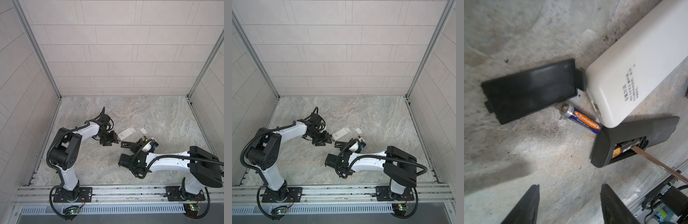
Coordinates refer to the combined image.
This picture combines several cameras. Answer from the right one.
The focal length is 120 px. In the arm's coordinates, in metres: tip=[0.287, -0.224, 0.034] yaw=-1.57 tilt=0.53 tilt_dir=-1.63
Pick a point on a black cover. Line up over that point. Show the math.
Black cover: at (529, 91)
Going straight down, the gripper lands at: (554, 165)
Offset right in the picture ≈ -0.014 m
Offset up in the picture ≈ 0.068 m
Picture right, in the arm's axes = (cos(yaw), sin(yaw)) = (cos(-1.57), sin(-1.57)) = (0.001, -1.000)
Picture up, in the arm's axes = (-sin(yaw), cos(yaw)) = (1.000, 0.001)
Move = offset right · picture right + offset up · picture up = -0.014 · (0.001, -1.000) + 0.068 · (1.000, 0.001) = (0.068, 0.014) m
Goal = tip + move = (0.287, -0.224) + (0.068, 0.014) = (0.355, -0.210) m
Distance to move = √(0.068² + 0.014²) = 0.069 m
Lined up already (within 0.02 m)? 0.069 ≥ 0.02, so no
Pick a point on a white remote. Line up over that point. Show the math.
White remote: at (640, 64)
Going straight down, the gripper lands at: (554, 165)
Offset right in the picture ≈ 0.060 m
Offset up in the picture ≈ 0.080 m
Picture right, in the arm's axes = (cos(yaw), sin(yaw)) = (cos(-1.57), sin(-1.57)) = (0.001, -1.000)
Picture up, in the arm's axes = (-sin(yaw), cos(yaw)) = (1.000, 0.001)
Move = offset right · picture right + offset up · picture up = 0.060 · (0.001, -1.000) + 0.080 · (1.000, 0.001) = (0.080, -0.060) m
Goal = tip + move = (0.287, -0.224) + (0.080, -0.060) = (0.367, -0.284) m
Distance to move = √(0.080² + (-0.060)²) = 0.100 m
Lined up already (within 0.02 m)? 0.100 ≥ 0.02, so no
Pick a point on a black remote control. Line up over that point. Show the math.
Black remote control: at (636, 136)
Going straight down, the gripper lands at: (554, 165)
Offset right in the picture ≈ 0.091 m
Offset up in the picture ≈ 0.008 m
Picture right, in the arm's axes = (cos(yaw), sin(yaw)) = (cos(-1.57), sin(-1.57)) = (0.001, -1.000)
Picture up, in the arm's axes = (-sin(yaw), cos(yaw)) = (1.000, 0.001)
Move = offset right · picture right + offset up · picture up = 0.091 · (0.001, -1.000) + 0.008 · (1.000, 0.001) = (0.008, -0.091) m
Goal = tip + move = (0.287, -0.224) + (0.008, -0.091) = (0.295, -0.315) m
Distance to move = √(0.008² + (-0.091)²) = 0.091 m
Lined up already (within 0.02 m)? 0.091 ≥ 0.02, so no
